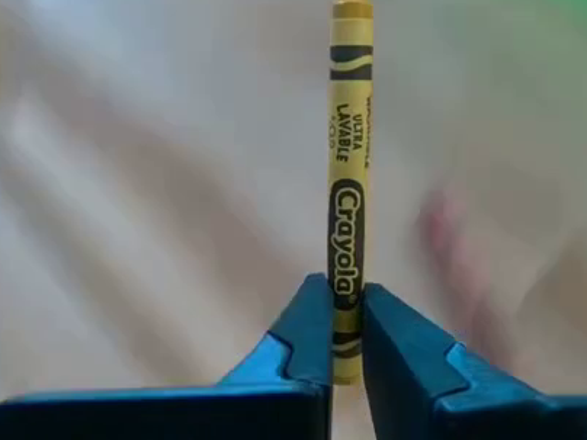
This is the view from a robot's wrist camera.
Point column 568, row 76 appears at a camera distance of 18.2 centimetres.
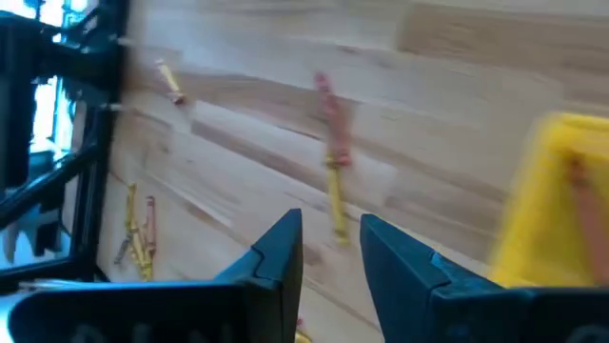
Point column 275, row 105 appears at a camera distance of 32.3 centimetres.
